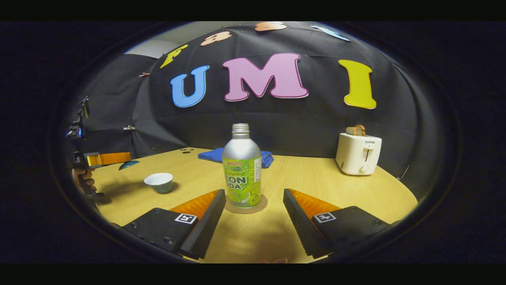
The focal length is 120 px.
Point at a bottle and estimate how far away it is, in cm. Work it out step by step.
Position in the image: (241, 156)
Opposite edges: (223, 165), (261, 165)
Apparent size = 261 − 223 = 38 px
Actual size ≈ 5.9 cm
Distance = focal length × actual size / apparent size = 120 × 5.9 / 38 = 18.6 cm
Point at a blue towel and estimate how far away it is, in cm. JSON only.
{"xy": [211, 155], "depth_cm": 49.8}
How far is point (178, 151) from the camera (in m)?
0.672
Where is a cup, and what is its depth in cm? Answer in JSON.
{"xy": [157, 178], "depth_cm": 23.0}
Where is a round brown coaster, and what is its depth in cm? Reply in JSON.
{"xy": [232, 209], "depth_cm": 20.0}
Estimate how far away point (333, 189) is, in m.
0.244
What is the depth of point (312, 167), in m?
0.400
